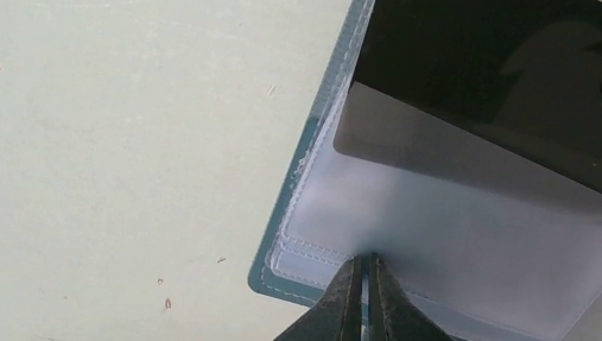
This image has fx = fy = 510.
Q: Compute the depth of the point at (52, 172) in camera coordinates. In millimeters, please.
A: approximately 148 millimeters
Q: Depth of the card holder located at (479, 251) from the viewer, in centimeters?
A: approximately 15 centimeters
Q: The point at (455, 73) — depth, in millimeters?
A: approximately 120 millimeters
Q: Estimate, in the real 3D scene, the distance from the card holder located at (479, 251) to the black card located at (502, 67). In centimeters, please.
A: approximately 6 centimeters
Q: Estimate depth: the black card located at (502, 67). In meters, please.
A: approximately 0.12 meters
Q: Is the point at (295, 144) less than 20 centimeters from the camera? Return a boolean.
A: true
